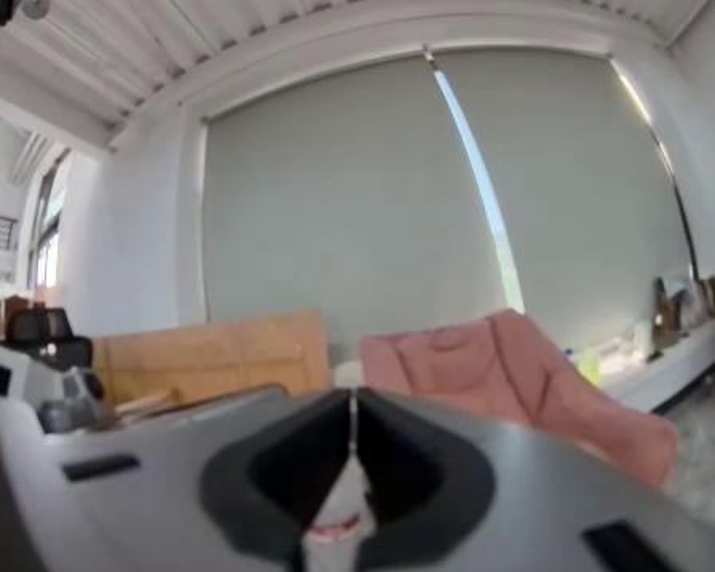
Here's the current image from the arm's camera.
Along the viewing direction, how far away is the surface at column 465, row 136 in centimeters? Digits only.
112.1
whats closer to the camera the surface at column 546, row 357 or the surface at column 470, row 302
surface at column 546, row 357
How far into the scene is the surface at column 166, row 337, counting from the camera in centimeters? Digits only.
106.4
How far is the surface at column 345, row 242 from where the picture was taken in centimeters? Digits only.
120.1
